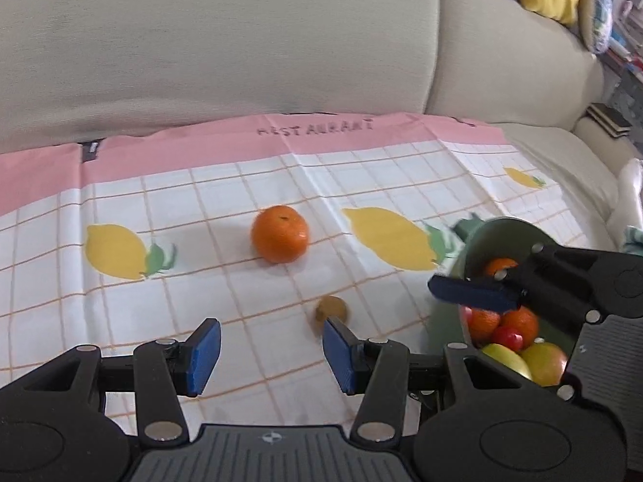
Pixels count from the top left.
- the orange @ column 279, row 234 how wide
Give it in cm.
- I'd estimate 4.7 cm.
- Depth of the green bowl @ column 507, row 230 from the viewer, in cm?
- About 27.0 cm from the camera.
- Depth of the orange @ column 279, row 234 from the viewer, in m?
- It's 0.276 m away.
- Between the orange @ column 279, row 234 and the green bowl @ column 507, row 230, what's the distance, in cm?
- About 20.0 cm.
